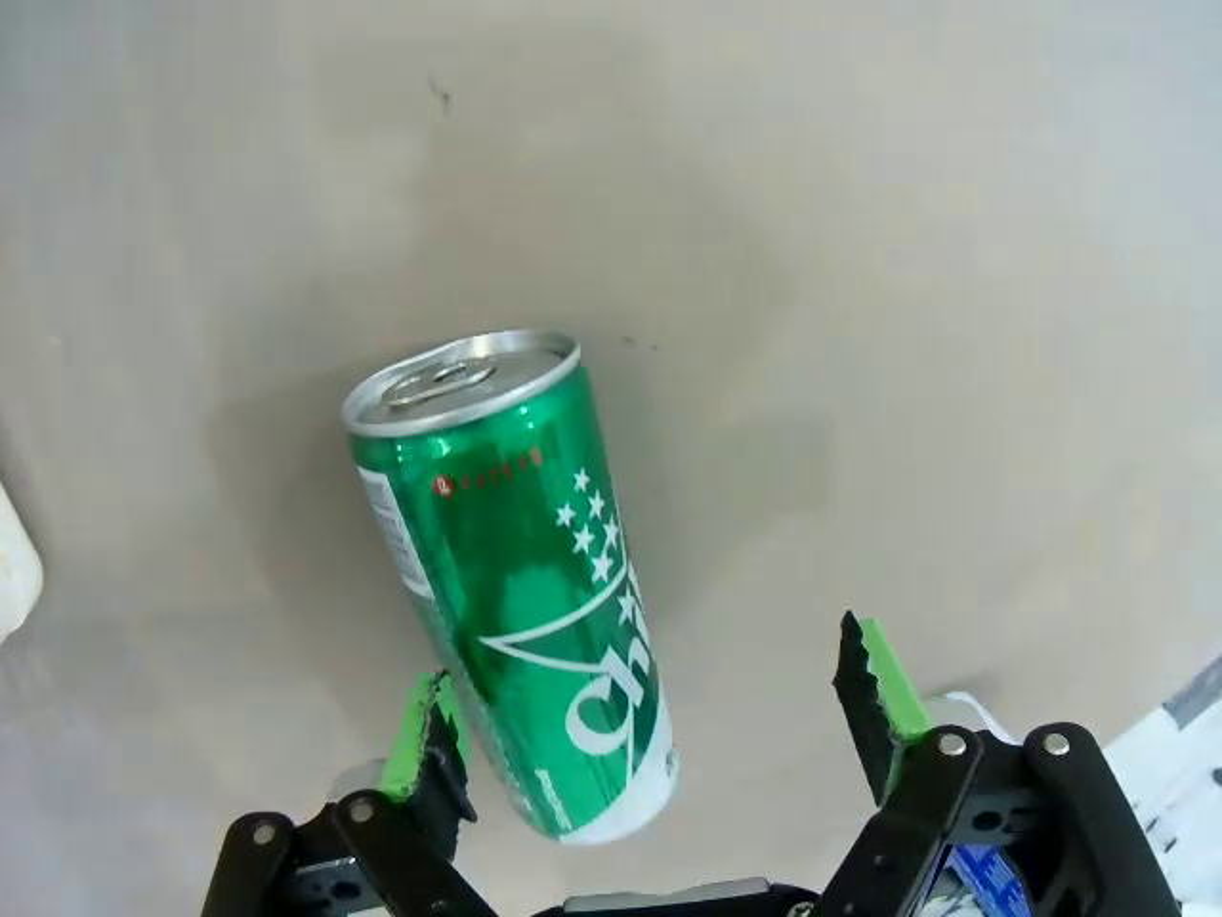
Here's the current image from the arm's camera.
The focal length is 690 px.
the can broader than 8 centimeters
No.

